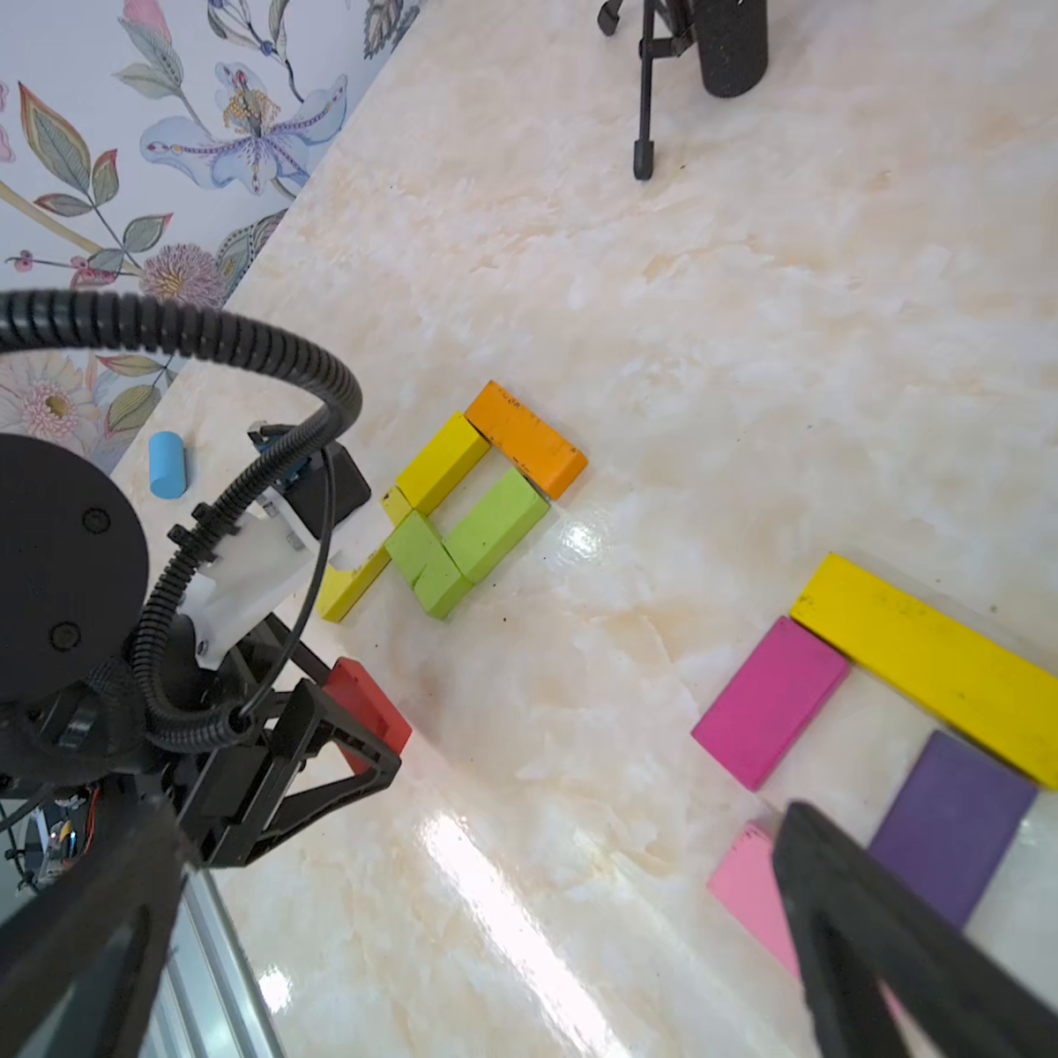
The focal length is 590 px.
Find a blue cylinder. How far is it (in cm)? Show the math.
Position in the image: (167, 465)
Edge pixels: (168, 432), (168, 499)
Apparent size = 499 - 432 = 67 px
Actual size ≈ 6.6 cm
Distance from the camera = focal length * actual size / apparent size = 590 * 6.6 / 67 = 58.1 cm
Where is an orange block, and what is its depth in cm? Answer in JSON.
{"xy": [525, 436], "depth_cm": 35.0}
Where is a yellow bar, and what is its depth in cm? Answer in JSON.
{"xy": [949, 669], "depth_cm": 21.0}
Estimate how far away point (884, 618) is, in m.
0.226
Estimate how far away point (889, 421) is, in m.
0.265
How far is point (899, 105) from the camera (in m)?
0.323
